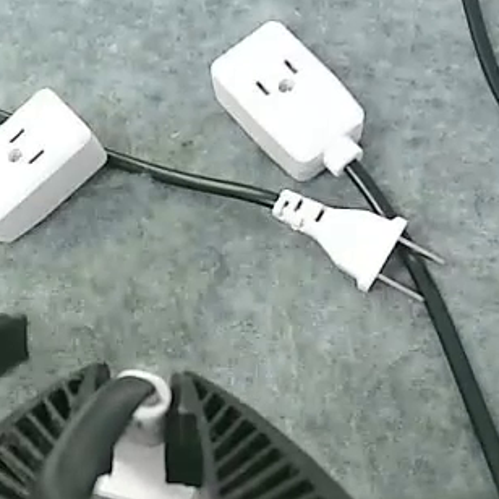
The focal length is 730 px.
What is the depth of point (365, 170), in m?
0.241
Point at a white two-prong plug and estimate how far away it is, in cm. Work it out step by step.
Location: (360, 240)
Edge pixels: (347, 273), (363, 211)
Size in the image = √((363 - 347)² + (273 - 211)²) = 64 px
Physical size ≈ 2.0 cm
Depth = focal length · physical size / size in the image = 730 · 2.0 / 64 = 22.8 cm
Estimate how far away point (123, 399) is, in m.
0.121
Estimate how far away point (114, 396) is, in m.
0.121
